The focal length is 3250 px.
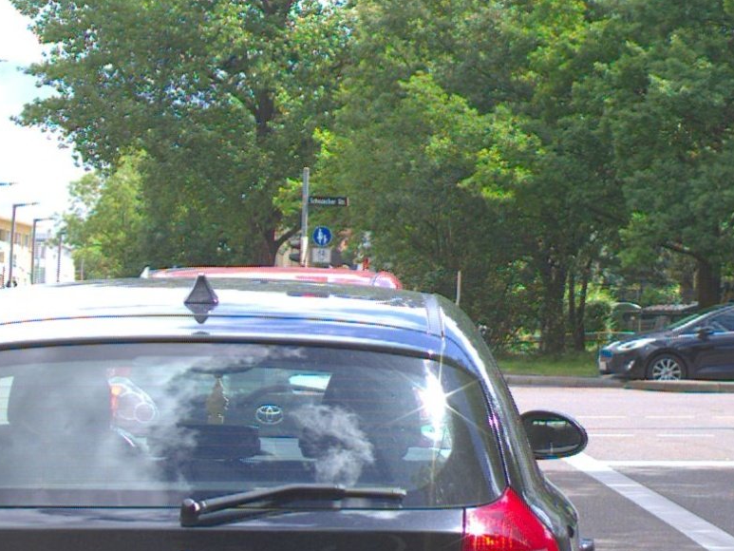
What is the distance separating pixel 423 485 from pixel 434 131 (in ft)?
211

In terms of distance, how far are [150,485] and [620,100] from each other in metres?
57.9

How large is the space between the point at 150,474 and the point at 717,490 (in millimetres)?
14533

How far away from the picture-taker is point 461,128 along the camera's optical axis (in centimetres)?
7183

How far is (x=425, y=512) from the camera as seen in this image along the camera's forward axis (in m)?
6.17

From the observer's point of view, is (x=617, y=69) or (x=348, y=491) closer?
(x=348, y=491)

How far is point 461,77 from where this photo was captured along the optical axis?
66275 mm

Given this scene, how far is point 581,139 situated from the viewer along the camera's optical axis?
66377 millimetres

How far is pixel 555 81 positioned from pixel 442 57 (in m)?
3.17

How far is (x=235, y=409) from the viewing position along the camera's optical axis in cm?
819

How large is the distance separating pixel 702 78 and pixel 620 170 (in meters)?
7.71

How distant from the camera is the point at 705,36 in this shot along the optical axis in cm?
5841

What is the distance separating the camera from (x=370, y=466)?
21.6 feet

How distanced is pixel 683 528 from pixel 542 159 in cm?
4694

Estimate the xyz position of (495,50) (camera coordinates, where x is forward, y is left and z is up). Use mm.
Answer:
(73450, -2896, 5042)

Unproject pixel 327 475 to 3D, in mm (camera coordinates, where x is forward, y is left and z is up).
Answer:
(6579, 81, -401)

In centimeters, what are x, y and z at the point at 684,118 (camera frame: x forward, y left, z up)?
(5989, -584, 288)

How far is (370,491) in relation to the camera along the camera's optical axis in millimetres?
6532

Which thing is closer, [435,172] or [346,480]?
[346,480]

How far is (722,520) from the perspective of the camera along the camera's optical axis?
758 inches
